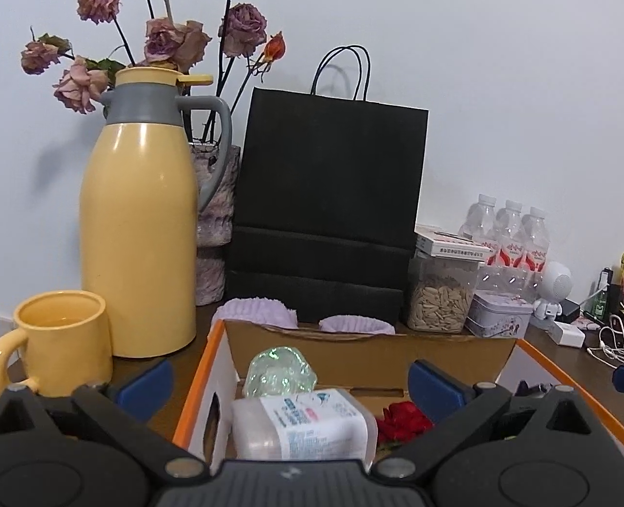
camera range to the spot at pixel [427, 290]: 50.6 cm
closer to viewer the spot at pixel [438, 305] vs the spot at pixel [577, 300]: the spot at pixel [438, 305]
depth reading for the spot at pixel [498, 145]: 58.3 cm
